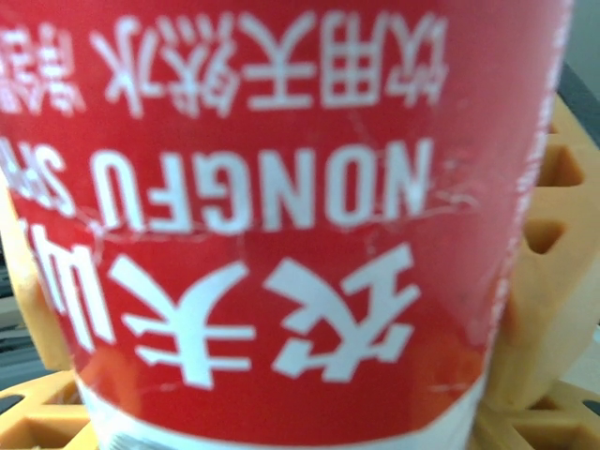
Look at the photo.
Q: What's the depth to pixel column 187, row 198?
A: About 4.1 centimetres.
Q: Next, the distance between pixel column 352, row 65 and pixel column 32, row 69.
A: About 3.5 centimetres.
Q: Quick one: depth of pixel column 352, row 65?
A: About 3.8 centimetres.
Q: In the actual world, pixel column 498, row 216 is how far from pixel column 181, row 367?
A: About 4.5 centimetres.
